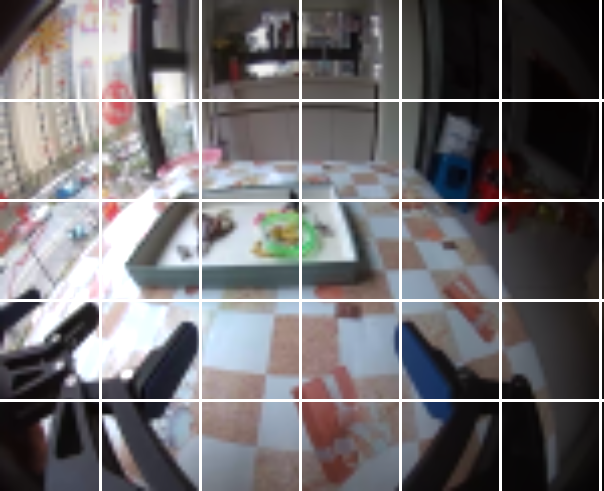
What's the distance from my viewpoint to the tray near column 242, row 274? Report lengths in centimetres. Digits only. 24.3
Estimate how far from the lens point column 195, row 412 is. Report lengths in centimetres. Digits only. 15.1
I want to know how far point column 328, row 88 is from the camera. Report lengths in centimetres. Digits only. 117.6
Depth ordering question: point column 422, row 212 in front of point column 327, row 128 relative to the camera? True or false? True.
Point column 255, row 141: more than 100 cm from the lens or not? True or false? True.
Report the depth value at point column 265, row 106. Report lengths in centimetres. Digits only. 129.5
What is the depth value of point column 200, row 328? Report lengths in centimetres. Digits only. 22.0
